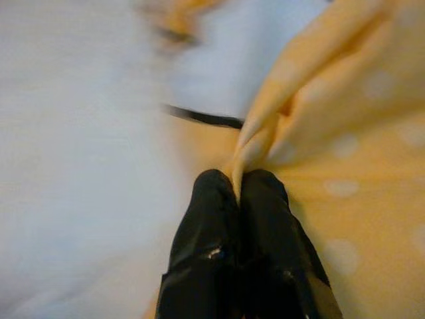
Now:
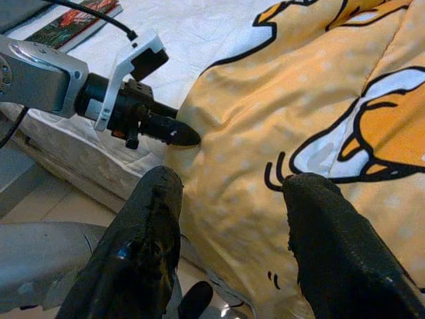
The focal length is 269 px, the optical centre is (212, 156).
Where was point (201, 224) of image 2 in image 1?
out of view
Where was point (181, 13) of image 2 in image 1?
out of view
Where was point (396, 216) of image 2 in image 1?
out of view
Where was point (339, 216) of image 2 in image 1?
on the gripper
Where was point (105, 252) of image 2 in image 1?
on the gripper
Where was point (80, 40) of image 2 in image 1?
out of view
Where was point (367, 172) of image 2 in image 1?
out of view
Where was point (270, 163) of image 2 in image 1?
out of view
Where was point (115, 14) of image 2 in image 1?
out of view
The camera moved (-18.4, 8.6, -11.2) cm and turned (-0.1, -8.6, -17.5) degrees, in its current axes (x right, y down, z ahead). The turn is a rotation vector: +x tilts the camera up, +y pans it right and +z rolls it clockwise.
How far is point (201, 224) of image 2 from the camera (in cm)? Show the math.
Same point in image 1: out of view, so can't triangulate
Depth by eye ≈ 36.4 cm
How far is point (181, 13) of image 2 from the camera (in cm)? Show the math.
Same point in image 1: out of view, so can't triangulate
Depth by eye ≈ 57.2 cm
